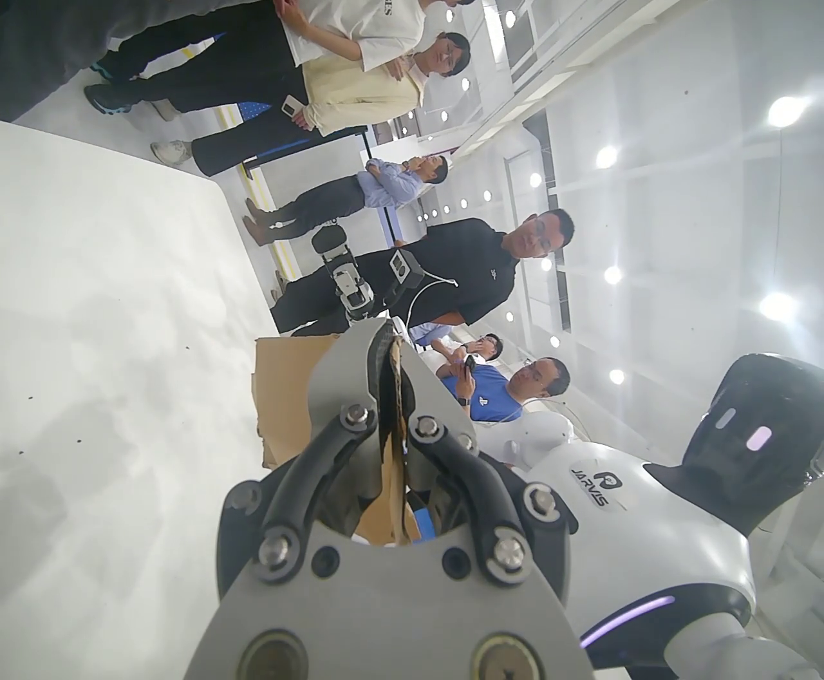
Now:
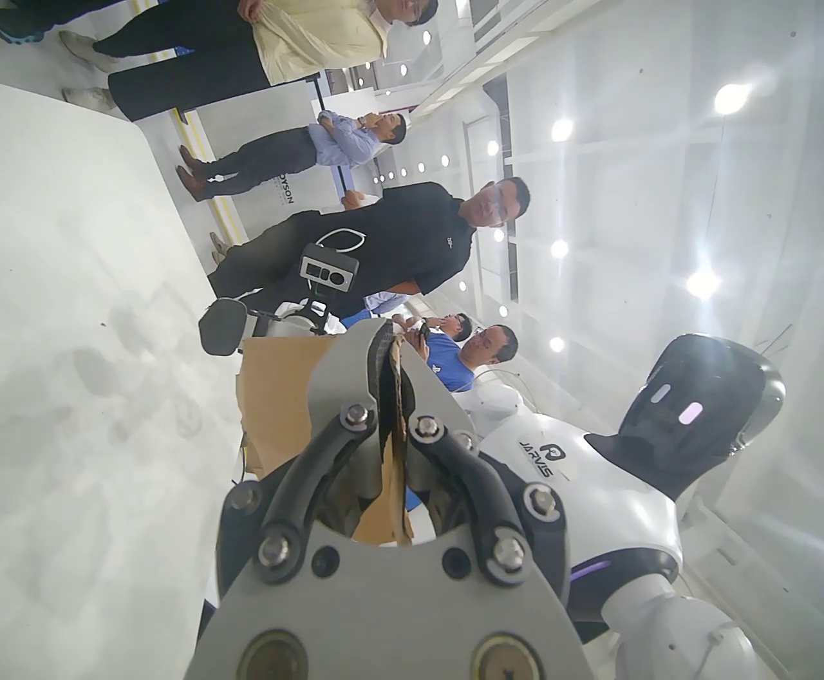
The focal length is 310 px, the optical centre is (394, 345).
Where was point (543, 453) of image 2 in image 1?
[597, 481]
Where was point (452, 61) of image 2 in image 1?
[491, 103]
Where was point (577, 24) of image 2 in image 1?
[615, 55]
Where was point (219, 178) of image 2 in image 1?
[279, 224]
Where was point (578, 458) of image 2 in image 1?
[636, 487]
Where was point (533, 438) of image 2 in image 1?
[586, 465]
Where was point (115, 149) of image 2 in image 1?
[200, 202]
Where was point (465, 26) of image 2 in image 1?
[502, 70]
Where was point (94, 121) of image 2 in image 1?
[183, 179]
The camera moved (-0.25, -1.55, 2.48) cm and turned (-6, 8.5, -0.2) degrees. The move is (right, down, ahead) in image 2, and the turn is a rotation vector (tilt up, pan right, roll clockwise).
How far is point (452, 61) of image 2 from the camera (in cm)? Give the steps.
Match in image 1: (491, 103)
Lens distortion: too large to triangulate
Depth by eye: about 389.6 cm
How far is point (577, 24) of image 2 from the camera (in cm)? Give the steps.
Match in image 1: (615, 55)
Lens distortion: too large to triangulate
Depth by eye: about 256.3 cm
